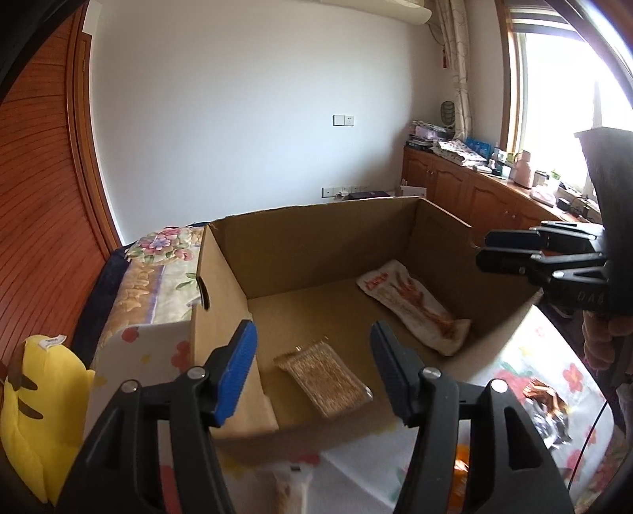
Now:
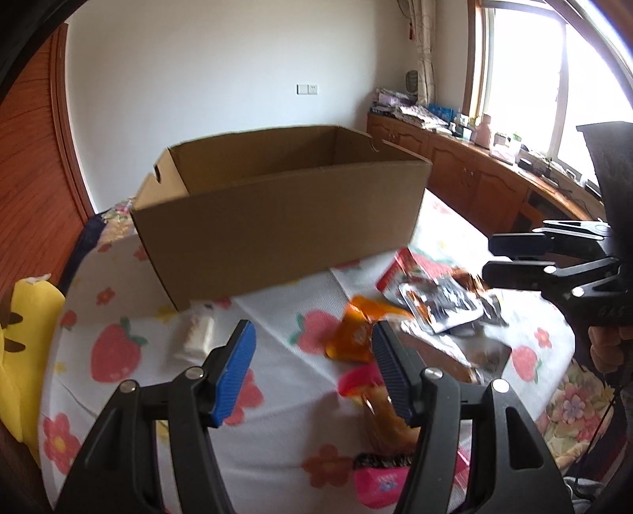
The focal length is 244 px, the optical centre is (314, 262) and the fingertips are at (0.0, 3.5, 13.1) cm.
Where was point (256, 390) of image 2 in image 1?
out of view
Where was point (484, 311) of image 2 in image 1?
[557, 434]
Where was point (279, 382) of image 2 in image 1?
out of view
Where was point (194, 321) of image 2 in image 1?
[283, 491]
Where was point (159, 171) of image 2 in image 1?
[204, 285]
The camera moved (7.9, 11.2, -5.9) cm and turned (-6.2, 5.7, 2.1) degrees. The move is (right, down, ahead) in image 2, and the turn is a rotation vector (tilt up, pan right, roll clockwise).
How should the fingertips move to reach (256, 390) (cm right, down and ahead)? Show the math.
Same point in image 1: out of view, so can't triangulate
Depth by eye ≈ 16.9 cm
Right of the camera ≈ -4.5 cm
Down from the camera ≈ 10.1 cm
From the fingertips = (right, down, depth) − fingertips = (-4.5, 10.1, 16.9) − (0.0, 3.5, 13.1) = (-4.5, 6.6, 3.8) cm
Would closing now pinch that exact spot? no
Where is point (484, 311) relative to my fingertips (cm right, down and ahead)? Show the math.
Same point in image 1: (557, 434)
Lens distortion: too large to triangulate
Depth by eye ≈ 20.9 cm
Right of the camera ≈ 18.1 cm
Down from the camera ≈ 5.2 cm
From the fingertips = (right, down, depth) − fingertips = (18.1, 5.2, 20.9) − (0.0, 3.5, 13.1) = (18.1, 1.7, 7.8) cm
Would closing now pinch that exact spot? no
